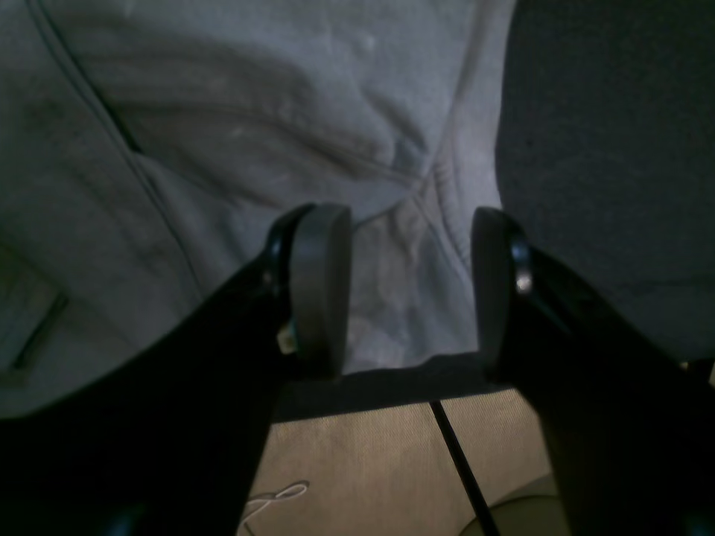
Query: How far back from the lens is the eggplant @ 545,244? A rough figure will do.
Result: Not in view.
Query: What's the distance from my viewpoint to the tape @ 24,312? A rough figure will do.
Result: Not visible.
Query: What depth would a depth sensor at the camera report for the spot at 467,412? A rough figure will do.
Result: 111 cm.
